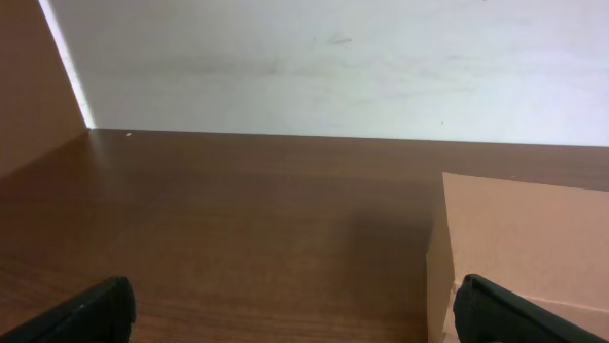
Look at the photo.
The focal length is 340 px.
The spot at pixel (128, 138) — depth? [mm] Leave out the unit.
660

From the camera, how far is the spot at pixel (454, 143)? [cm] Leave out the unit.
60

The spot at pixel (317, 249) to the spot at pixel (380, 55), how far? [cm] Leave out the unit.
36

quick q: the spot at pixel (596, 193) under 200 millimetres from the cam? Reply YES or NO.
NO.

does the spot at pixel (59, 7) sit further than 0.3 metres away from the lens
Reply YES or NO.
YES.

